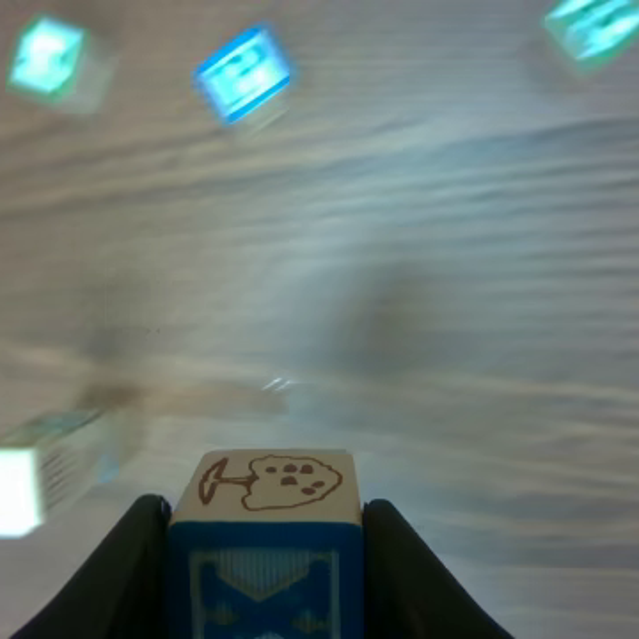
How wide is the blue top cube @ (244,77) where the fingers would close on it? I need it in centimetres. Round it.
Answer:
4 centimetres
